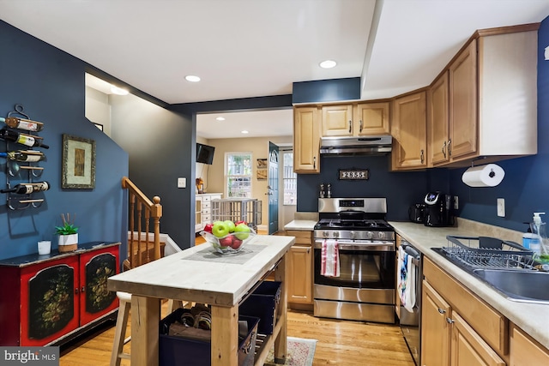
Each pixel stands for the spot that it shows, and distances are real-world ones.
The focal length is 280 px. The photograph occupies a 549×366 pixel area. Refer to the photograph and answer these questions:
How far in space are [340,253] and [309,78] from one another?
1.88 metres

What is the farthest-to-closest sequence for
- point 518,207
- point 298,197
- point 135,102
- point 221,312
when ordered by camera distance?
1. point 135,102
2. point 298,197
3. point 518,207
4. point 221,312

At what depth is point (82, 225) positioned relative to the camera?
8.91ft

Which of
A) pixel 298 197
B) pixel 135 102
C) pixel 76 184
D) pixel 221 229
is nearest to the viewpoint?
pixel 221 229

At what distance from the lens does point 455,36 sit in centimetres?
175

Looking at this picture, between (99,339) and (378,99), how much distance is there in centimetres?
350

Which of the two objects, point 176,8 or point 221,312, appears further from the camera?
point 176,8

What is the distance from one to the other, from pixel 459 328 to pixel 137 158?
4177 millimetres

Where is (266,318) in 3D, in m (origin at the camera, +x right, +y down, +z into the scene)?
(-0.05, 0.82, 1.72)

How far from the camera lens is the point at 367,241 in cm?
271

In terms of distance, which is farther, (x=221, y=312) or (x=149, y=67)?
(x=149, y=67)

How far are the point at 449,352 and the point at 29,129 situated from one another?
3.11m

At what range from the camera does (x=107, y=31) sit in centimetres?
220

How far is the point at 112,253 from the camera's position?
8.76 feet

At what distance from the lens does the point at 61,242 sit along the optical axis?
2299 mm

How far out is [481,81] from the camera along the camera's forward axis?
5.45 ft

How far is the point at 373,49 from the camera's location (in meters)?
1.95

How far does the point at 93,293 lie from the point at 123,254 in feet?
2.73

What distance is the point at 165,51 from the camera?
2.51 meters

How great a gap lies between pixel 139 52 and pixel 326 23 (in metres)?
1.66

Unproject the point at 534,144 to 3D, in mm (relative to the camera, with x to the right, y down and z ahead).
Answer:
(1474, -219, 1606)

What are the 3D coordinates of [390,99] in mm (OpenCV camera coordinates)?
(1228, -888, 2998)

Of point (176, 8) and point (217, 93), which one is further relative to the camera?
point (217, 93)
